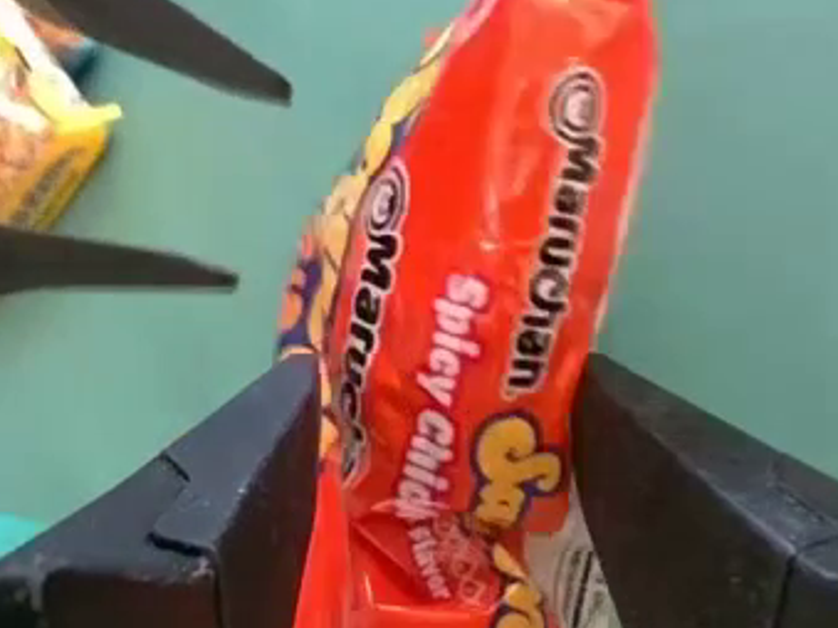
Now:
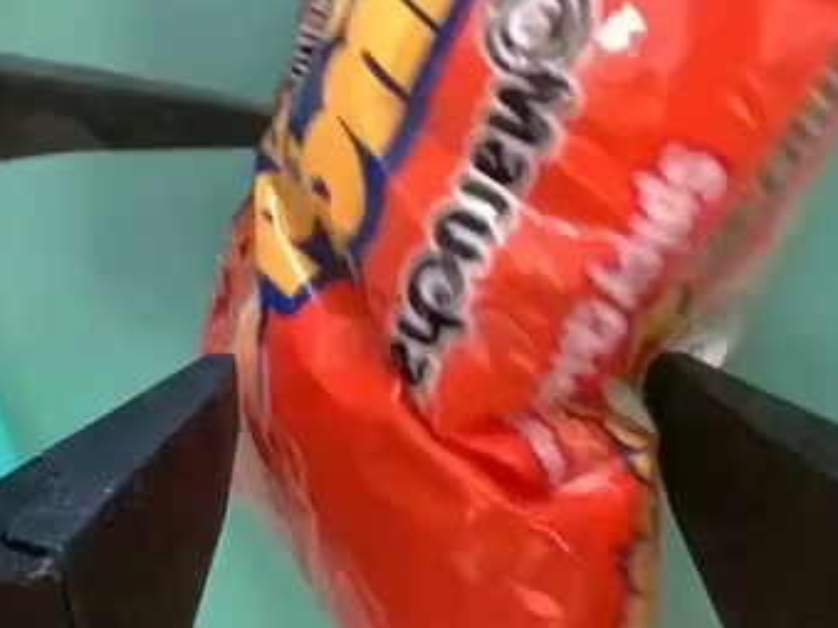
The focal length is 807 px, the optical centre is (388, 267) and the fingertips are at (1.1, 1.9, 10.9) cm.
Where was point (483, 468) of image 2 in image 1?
[379, 564]
